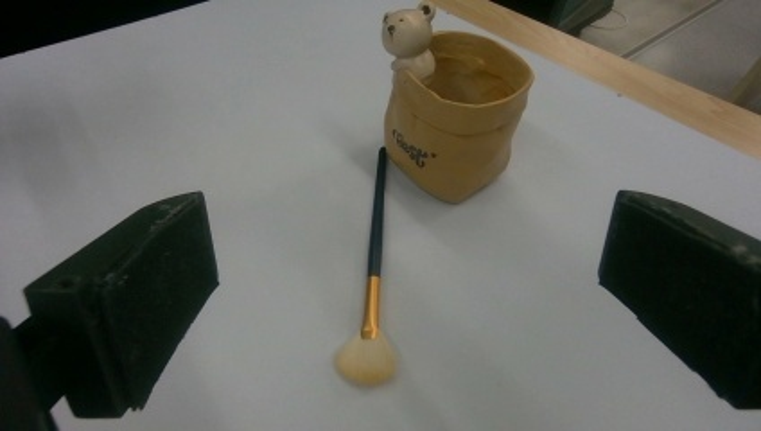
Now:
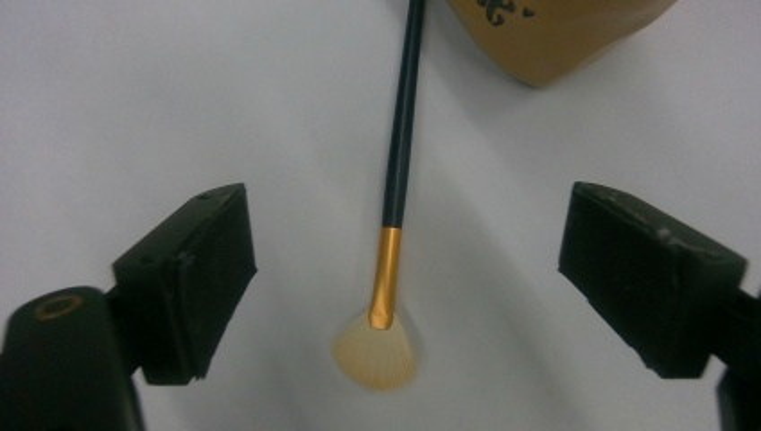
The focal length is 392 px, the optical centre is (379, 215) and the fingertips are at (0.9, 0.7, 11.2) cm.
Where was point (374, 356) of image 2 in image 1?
[365, 358]
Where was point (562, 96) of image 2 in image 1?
[470, 209]
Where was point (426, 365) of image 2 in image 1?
[406, 370]
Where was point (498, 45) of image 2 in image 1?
[425, 178]
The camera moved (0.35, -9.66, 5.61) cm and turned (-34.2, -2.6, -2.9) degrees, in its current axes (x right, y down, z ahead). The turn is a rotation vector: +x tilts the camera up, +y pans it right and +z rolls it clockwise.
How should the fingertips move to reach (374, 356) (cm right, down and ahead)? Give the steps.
Match in image 1: (365, 358)
Lens distortion: small
Corrected for the turn = (365, 358) rotated by (34.2, 2.6, 2.9) degrees = (382, 116)
Shift in y = 116 - 356 = -240 px
Pixels from centre = 116 - 215 = -99 px
Depth = (focal length * move down - pixels from centre * move ahead) / shift = (392 * (-9.66) - (-99) * 5.61) / (-240) = (-3786.72 - (-555.39)) / (-240) = -3231.33 / (-240) = 13.5 cm
Right of the camera = (x - centre x) * depth / focal length = (374 - 379) * 13.5 / 392 = -0.2 cm
Down from the camera = (y - centre y) * depth / focal length = (356 - 215) * 13.5 / 392 = 4.9 cm
Offset = (right, down, depth) - fingertips = (-0.2, 4.9, 13.5) - (0.9, 0.7, 11.2) = (-1.1, 4.2, 2.3) cm
Would the fingertips close on that exact spot? no
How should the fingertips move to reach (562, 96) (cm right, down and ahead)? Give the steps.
Match in image 1: (470, 209)
Lens distortion: small
Corrected for the turn = (470, 209) rotated by (34.2, 2.6, 2.9) degrees = (519, -55)
Shift in y = -55 - 96 = -151 px
Pixels from centre = -55 - 215 = -270 px
Depth = (focal length * move down - pixels from centre * move ahead) / shift = (392 * (-9.66) - (-270) * 5.61) / (-151) = (-3786.72 - (-1514.7)) / (-151) = -2272.02 / (-151) = 15.0 cm
Right of the camera = (x - centre x) * depth / focal length = (562 - 379) * 15.0 / 392 = 7.0 cm
Down from the camera = (y - centre y) * depth / focal length = (96 - 215) * 15.0 / 392 = -4.6 cm
Offset = (right, down, depth) - fingertips = (7.0, -4.6, 15.0) - (0.9, 0.7, 11.2) = (6.1, -5.3, 3.8) cm
Would the fingertips close on that exact spot? no
